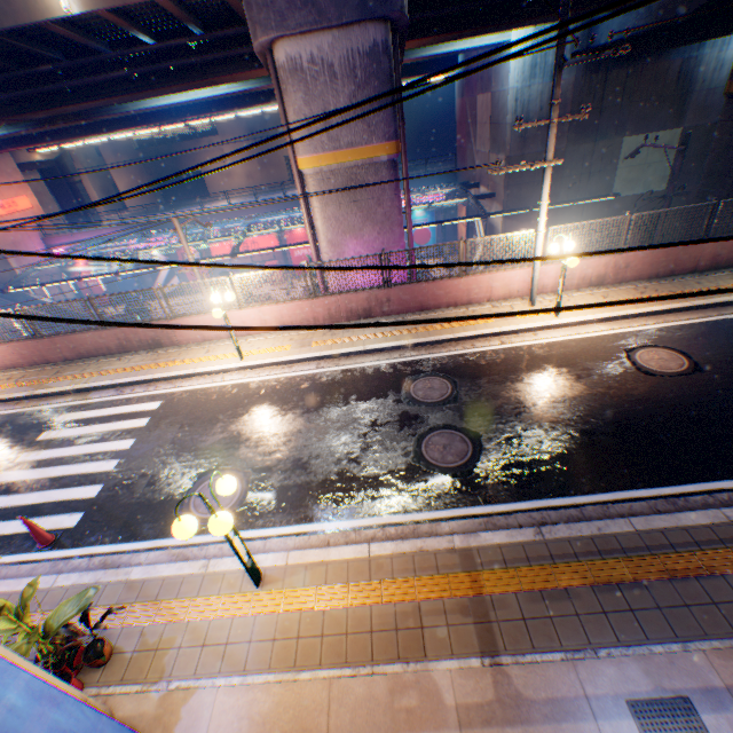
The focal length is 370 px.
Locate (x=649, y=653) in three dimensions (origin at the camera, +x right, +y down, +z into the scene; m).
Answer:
(3.43, 3.47, 4.43)

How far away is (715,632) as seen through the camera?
450 cm

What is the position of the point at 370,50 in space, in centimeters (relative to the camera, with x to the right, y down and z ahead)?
(11, -868, 1009)

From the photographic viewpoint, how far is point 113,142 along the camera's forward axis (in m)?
46.9

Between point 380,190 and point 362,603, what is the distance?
11462 millimetres

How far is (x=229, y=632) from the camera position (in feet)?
17.4

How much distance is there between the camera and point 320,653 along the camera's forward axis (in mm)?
4922

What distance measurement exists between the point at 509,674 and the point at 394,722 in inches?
58.1

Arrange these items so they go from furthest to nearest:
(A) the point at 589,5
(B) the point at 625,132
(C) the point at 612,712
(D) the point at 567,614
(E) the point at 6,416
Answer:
(B) the point at 625,132 → (A) the point at 589,5 → (E) the point at 6,416 → (D) the point at 567,614 → (C) the point at 612,712

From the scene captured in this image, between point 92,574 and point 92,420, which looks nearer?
point 92,574

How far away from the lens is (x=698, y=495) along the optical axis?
616 cm

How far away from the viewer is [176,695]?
4.77 metres

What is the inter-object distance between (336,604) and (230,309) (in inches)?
391

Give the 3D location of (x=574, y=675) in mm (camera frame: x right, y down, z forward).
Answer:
(2477, 3678, 4367)

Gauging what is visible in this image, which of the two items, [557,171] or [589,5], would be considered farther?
[557,171]

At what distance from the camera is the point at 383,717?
14.1 ft

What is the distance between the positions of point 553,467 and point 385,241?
922 cm

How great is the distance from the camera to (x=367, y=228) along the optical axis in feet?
41.8

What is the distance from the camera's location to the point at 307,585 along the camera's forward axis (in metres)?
5.68

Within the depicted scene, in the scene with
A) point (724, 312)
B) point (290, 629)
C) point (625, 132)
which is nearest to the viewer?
point (290, 629)

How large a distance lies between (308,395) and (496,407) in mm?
4874

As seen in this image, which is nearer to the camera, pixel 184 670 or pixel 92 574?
pixel 184 670

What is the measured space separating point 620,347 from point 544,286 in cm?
340
